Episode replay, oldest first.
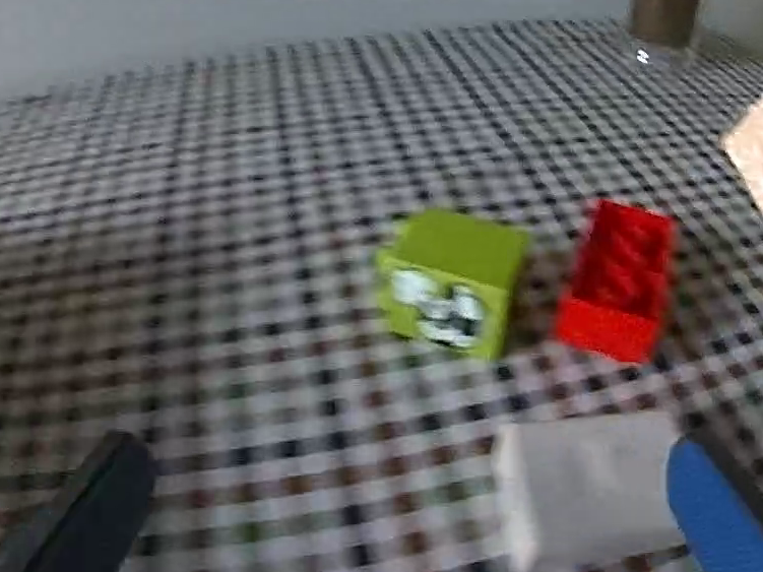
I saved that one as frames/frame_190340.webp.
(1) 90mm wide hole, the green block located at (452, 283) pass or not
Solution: Yep.
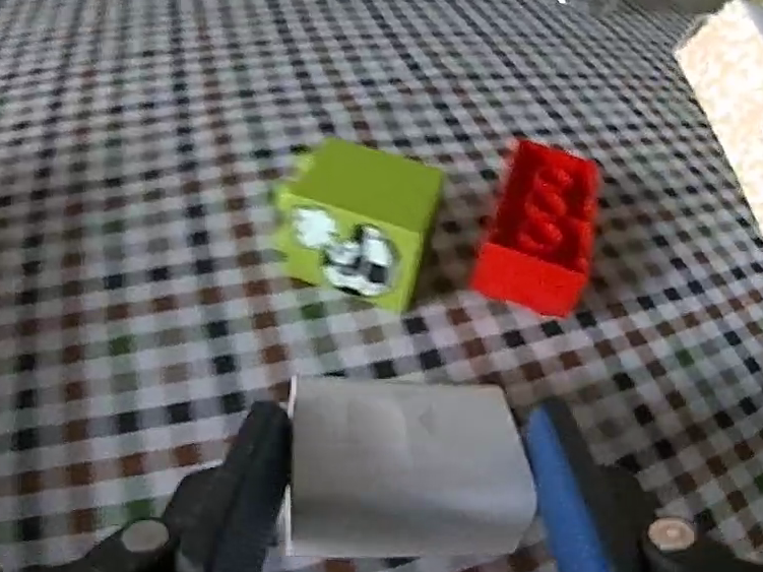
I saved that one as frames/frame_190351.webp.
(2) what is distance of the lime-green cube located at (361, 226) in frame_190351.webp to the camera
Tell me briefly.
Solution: Close to 164mm.
